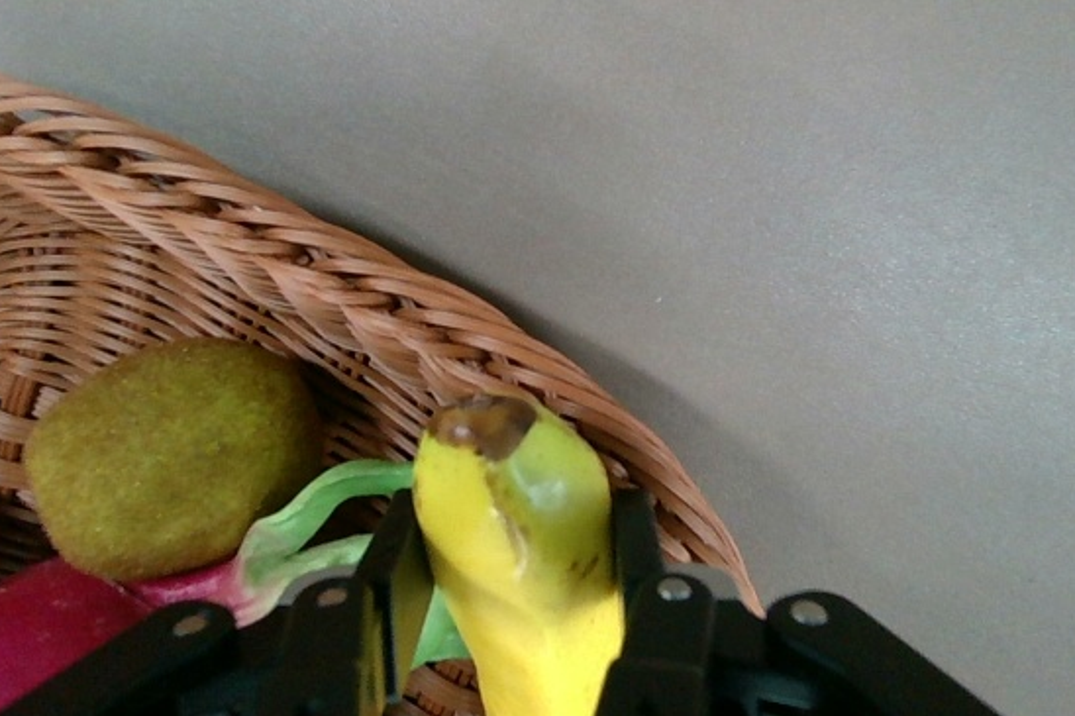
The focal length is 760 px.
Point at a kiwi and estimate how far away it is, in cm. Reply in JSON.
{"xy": [173, 454], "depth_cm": 18.4}
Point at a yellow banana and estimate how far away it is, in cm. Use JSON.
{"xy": [526, 565], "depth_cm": 13.2}
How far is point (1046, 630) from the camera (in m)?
0.217
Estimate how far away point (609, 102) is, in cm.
21.9
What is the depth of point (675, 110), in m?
0.217
